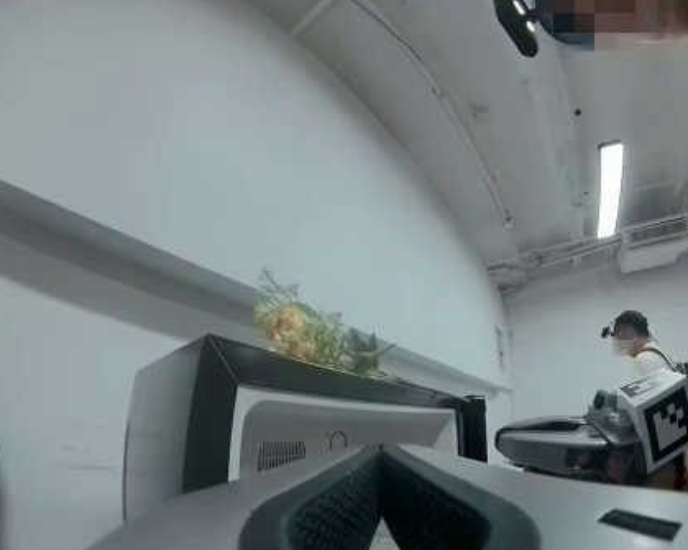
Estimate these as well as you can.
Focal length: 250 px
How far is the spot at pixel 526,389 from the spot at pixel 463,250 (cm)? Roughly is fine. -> 194 centimeters
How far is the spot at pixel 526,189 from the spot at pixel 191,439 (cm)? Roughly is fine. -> 279 centimeters
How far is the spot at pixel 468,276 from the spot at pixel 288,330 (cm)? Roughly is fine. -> 221 centimeters
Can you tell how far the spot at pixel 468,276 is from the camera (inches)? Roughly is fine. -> 82 inches
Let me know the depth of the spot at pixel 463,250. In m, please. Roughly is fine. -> 2.21 meters
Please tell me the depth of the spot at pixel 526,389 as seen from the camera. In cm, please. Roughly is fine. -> 230 centimeters
